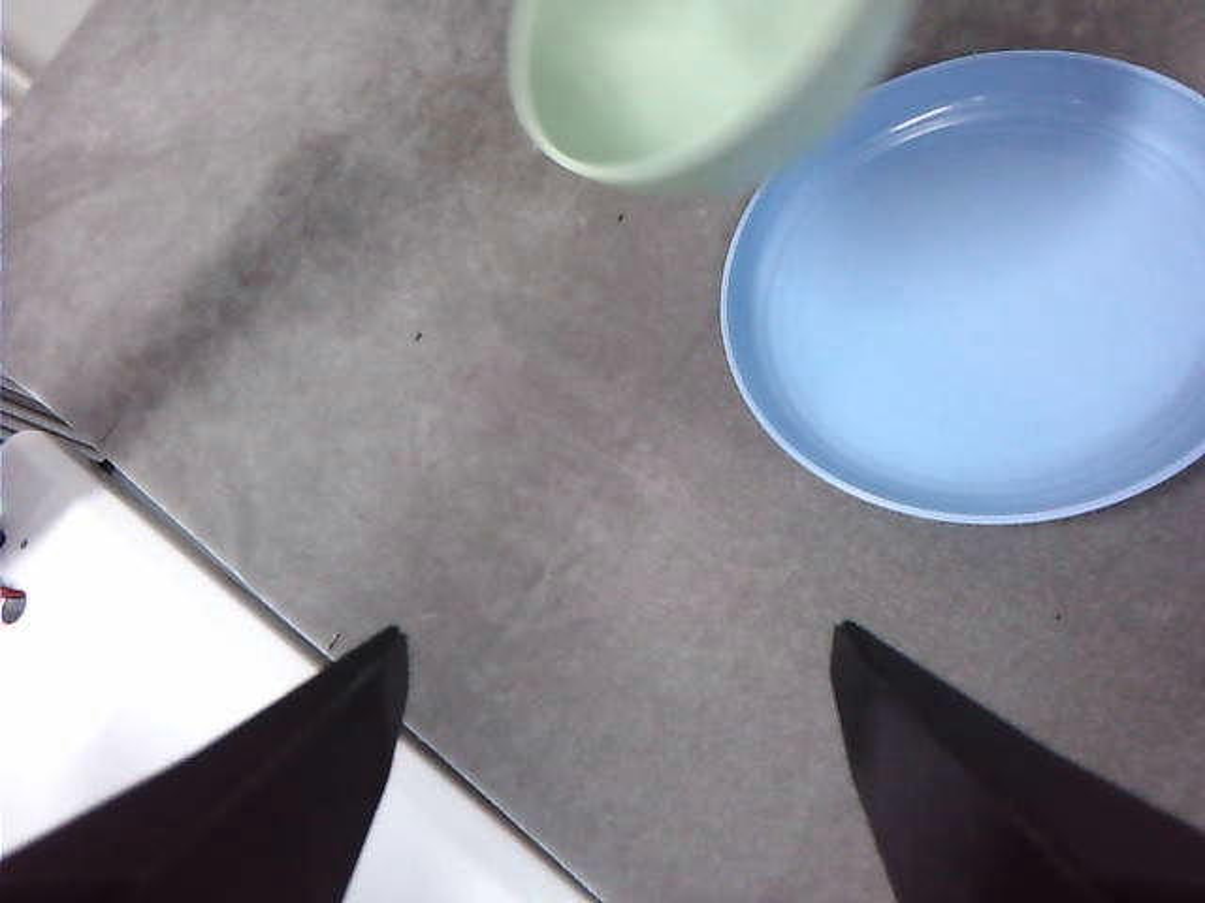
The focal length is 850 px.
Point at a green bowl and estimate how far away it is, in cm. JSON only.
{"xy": [646, 95], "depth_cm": 36.1}
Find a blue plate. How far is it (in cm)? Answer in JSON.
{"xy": [964, 305], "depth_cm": 34.6}
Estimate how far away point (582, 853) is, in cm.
32.6
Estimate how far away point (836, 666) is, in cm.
12.0
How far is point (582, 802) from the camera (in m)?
0.332
